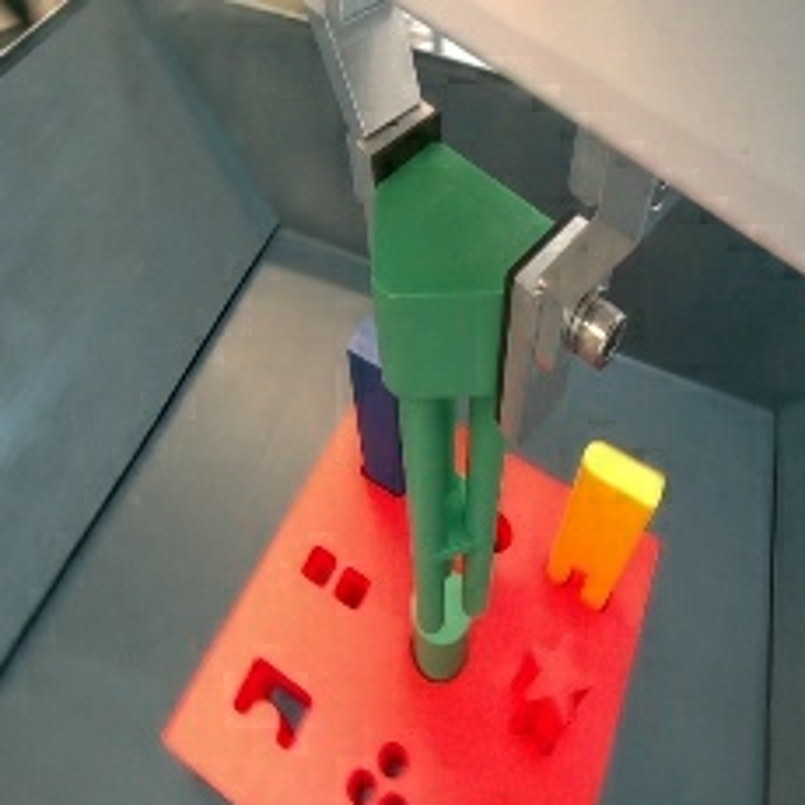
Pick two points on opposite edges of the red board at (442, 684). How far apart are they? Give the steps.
Actual size: about 23.0 cm
Edge pixels: (253, 579), (605, 774)
Size in pixels = sqrt((605 - 253)^2 + (774 - 579)^2) = 402 px
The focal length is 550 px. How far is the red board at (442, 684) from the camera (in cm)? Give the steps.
Distance from the camera = focal length * actual size / size in pixels = 550 * 23.0 / 402 = 31.5 cm
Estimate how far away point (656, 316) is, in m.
0.47
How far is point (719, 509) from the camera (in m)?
0.43
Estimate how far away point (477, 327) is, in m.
0.12
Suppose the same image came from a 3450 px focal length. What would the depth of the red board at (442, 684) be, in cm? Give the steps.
Distance from the camera = focal length * actual size / size in pixels = 3450 * 23.0 / 402 = 197.4 cm
